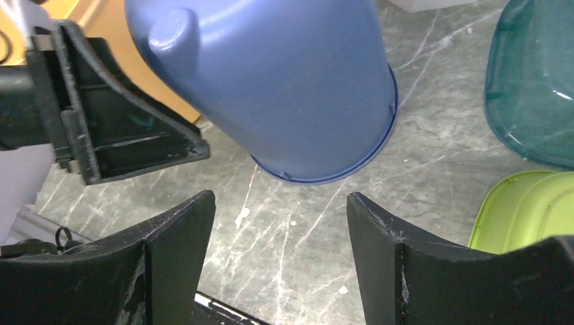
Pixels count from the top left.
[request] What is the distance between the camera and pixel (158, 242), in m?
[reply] 0.087 meters.
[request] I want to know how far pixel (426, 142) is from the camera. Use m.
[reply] 0.378 meters.
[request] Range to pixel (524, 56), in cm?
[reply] 36.2 centimeters.
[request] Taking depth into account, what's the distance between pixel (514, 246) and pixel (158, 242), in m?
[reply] 0.293 meters.
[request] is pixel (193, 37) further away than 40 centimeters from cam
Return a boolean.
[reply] False
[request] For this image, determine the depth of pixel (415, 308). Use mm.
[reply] 69 millimeters.
